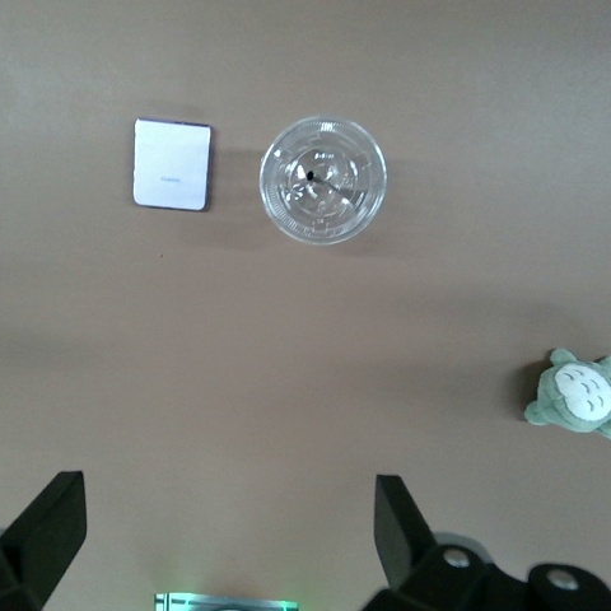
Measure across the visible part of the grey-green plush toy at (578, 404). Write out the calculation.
Real size: about 7.6 cm
Edges: (574, 430), (587, 361)
Apparent size = sqrt((587 - 574)^2 + (430 - 361)^2) = 70 px
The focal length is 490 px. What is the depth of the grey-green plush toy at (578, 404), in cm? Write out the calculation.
Depth = focal length * real size / apparent size = 490 * 7.6 / 70 = 53.2 cm
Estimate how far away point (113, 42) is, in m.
0.487
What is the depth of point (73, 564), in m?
0.655
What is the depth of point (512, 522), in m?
0.632
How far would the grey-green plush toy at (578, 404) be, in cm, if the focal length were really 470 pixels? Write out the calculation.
Depth = focal length * real size / apparent size = 470 * 7.6 / 70 = 51.0 cm
